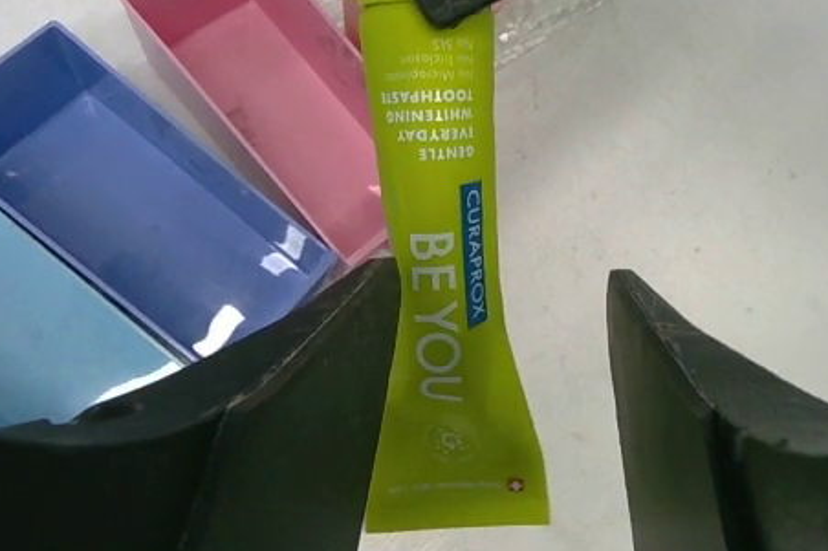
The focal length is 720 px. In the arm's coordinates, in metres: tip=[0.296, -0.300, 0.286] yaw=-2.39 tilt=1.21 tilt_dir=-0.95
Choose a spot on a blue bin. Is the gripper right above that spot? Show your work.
Blue bin: pixel (48, 130)
Spot straight below the gripper: (489, 288)
Gap right in the image ≈ -0.169 m
Gap up in the image ≈ 0.113 m
Image right, in the arm's axes = (cos(yaw), sin(yaw)) = (cos(-2.39), sin(-2.39)) = (-0.731, -0.683)
Image up, in the arm's axes = (-sin(yaw), cos(yaw)) = (0.683, -0.731)
Move = gap right · image right + gap up · image up = -0.169 · (-0.731, -0.683) + 0.113 · (0.683, -0.731) = (0.201, 0.033) m
Goal = tip + move = (0.296, -0.300) + (0.201, 0.033) = (0.497, -0.267) m
Distance to move = √(0.201² + 0.033²) = 0.204 m
Lined up (within 0.02 m)? 0.204 ≥ 0.02, so no
